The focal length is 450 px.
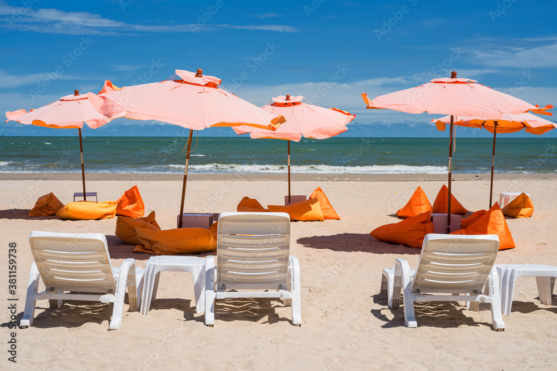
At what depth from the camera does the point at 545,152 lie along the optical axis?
1524 inches

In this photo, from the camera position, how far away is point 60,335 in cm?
326

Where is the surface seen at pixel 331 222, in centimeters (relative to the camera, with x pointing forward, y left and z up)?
(800, -94, -66)

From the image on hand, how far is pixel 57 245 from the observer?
124 inches

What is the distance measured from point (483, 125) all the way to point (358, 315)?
7044 mm

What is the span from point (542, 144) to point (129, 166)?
4923 centimetres

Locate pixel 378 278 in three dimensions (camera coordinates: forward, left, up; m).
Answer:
(4.82, -1.07, -1.00)

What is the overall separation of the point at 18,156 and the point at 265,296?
31056mm

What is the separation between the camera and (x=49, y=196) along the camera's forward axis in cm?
829

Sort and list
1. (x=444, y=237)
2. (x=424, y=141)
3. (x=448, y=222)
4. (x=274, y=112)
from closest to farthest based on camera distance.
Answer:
(x=444, y=237) < (x=448, y=222) < (x=274, y=112) < (x=424, y=141)

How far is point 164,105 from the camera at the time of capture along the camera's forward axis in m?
4.69

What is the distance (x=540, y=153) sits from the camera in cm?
3700

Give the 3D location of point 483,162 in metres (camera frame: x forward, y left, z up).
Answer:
(27.34, -12.41, 1.38)

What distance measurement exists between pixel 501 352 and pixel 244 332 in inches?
71.2

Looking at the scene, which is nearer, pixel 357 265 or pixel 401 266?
pixel 401 266

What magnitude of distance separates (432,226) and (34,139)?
219ft

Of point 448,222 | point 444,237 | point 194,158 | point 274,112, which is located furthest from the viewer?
point 194,158

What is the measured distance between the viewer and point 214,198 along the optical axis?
10641 millimetres

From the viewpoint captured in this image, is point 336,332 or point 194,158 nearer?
point 336,332

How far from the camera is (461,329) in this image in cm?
351

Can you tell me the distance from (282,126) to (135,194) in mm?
3172

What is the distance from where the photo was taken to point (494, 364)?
9.54 ft

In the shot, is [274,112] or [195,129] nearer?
[195,129]
